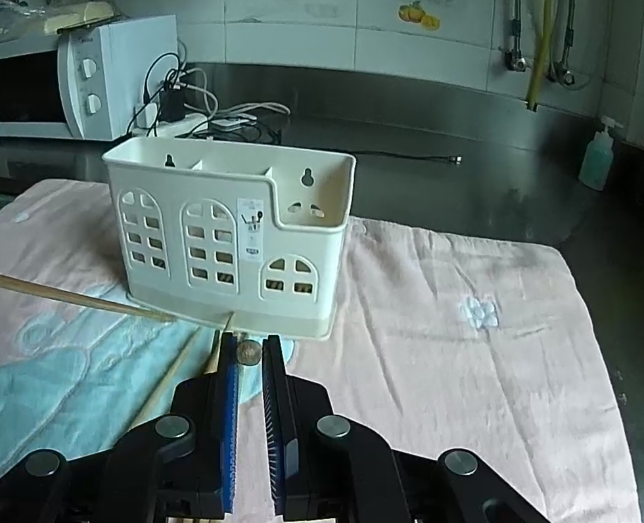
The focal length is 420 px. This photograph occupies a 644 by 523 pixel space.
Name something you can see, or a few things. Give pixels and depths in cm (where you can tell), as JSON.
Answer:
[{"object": "white microwave", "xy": [73, 83], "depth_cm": 65.5}, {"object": "utensil holder", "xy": [228, 228], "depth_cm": 29.5}, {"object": "single wooden chopstick", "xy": [57, 292]}]

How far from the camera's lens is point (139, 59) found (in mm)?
735

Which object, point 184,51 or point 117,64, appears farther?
point 184,51

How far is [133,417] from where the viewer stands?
0.261 m

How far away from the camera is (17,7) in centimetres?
63.0

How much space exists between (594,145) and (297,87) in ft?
2.361

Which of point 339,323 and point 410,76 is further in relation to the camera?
point 410,76

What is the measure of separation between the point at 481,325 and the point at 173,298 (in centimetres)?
28.7

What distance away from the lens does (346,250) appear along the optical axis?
1.522 ft

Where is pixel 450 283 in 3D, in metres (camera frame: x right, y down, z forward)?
(0.138, 0.024, 0.430)

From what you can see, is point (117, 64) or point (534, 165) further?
point (534, 165)

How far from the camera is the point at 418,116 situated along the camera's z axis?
0.948 meters

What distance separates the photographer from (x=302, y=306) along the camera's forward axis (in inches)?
13.01

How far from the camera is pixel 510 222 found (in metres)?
0.601

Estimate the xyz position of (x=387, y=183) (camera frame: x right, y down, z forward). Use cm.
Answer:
(10.9, -12.5, 67.1)

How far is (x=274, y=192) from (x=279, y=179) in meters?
0.065

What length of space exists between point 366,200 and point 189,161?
1.080ft

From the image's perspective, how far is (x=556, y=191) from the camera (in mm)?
736
